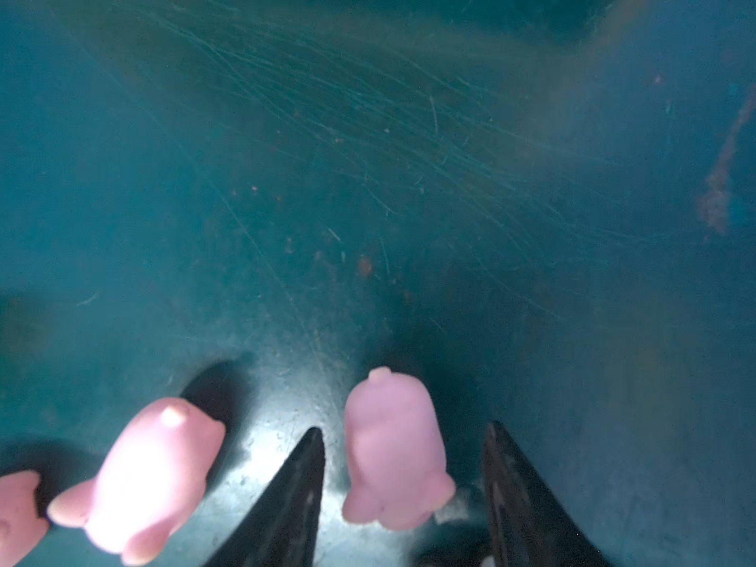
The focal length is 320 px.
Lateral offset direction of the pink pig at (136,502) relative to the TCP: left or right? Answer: left
